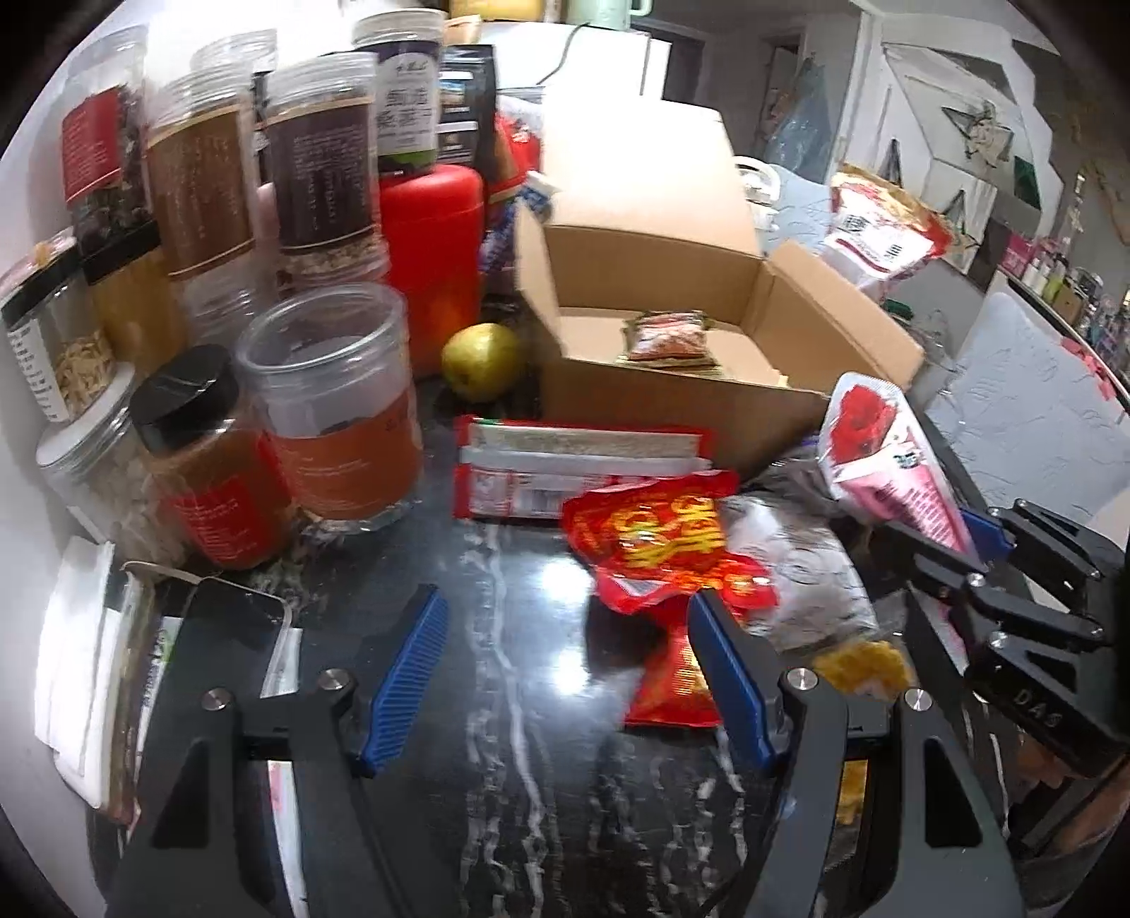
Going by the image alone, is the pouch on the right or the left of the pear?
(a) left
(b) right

b

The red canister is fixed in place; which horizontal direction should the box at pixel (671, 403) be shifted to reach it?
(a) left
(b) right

a

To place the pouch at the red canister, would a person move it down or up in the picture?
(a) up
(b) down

a

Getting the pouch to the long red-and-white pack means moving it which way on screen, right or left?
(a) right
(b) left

b

